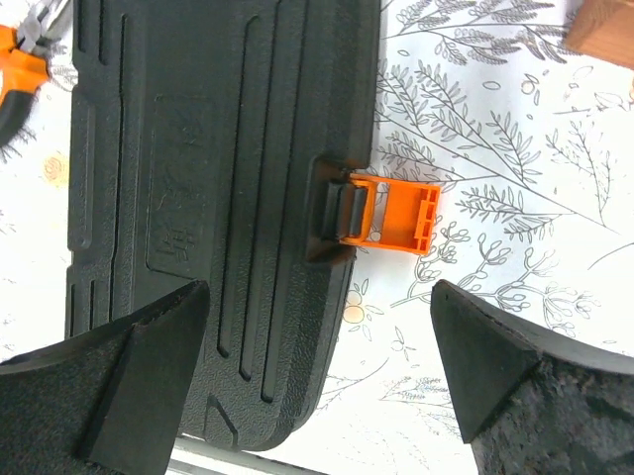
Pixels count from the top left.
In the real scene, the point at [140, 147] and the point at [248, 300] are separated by 8.4 cm, point to point.
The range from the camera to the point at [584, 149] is 18.3 cm.
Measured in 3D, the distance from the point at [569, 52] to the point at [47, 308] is 37.0 cm.
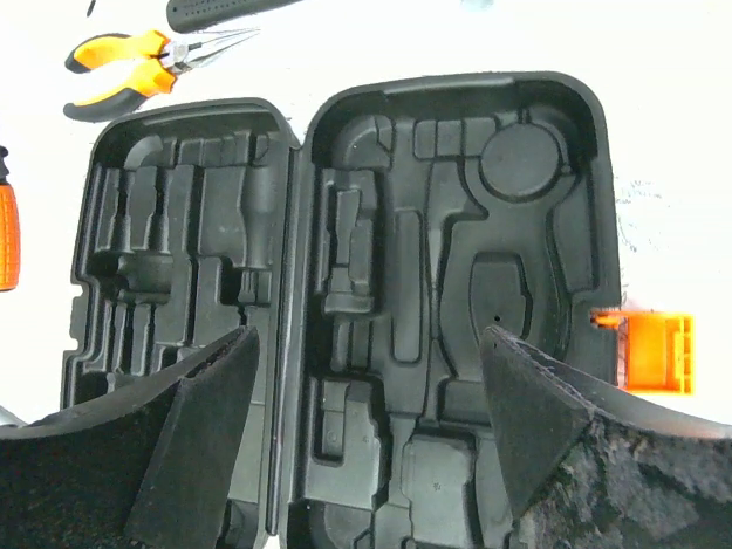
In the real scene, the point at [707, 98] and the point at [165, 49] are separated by 31.1 cm, point to point.
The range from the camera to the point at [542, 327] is 20.8 cm.
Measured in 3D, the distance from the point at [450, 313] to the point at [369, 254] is 5.0 cm.
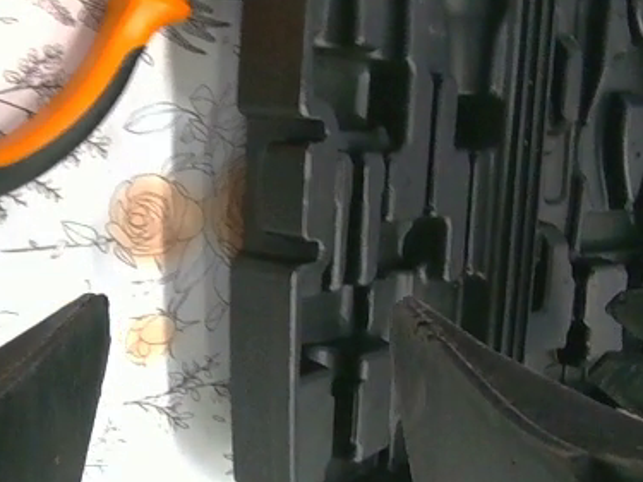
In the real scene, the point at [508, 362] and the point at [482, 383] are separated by 1.1 cm, point to point.
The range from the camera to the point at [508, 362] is 10.6 cm.
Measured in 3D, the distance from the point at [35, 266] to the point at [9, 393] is 10.3 cm.
